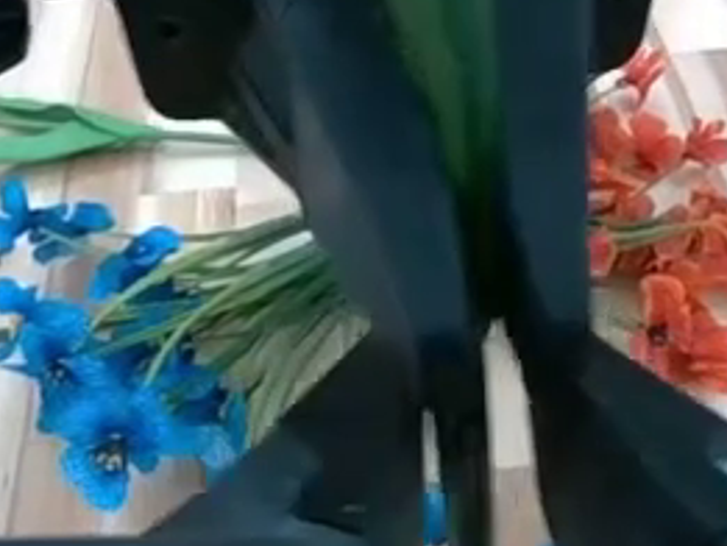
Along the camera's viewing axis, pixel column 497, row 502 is 0.322 m out.
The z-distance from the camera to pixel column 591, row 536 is 0.081 m.
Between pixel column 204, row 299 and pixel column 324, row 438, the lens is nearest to pixel column 324, row 438.
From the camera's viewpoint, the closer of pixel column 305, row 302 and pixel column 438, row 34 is pixel column 438, row 34.
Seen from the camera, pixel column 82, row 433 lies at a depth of 0.262 m.
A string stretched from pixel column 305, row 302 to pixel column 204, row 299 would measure 0.041 m.
